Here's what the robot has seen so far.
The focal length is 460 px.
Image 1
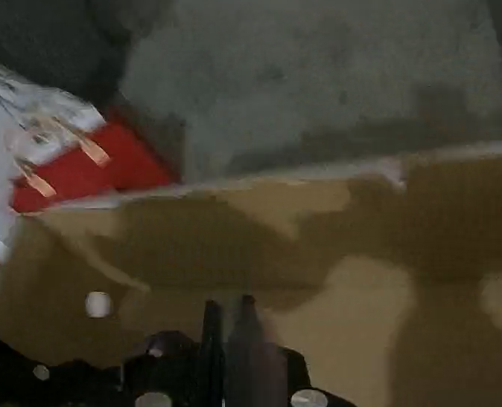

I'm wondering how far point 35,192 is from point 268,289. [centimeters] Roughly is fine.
84 cm
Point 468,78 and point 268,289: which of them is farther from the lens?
point 468,78
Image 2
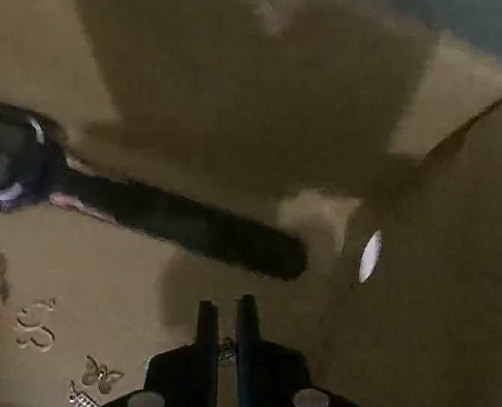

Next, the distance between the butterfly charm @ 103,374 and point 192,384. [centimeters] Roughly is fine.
10 cm
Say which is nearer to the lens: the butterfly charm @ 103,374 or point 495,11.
the butterfly charm @ 103,374
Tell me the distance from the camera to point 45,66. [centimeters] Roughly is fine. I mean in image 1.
115 cm
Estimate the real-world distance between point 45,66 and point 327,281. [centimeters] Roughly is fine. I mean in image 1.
115 cm
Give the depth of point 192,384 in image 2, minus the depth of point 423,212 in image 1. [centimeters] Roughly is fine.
-12 cm
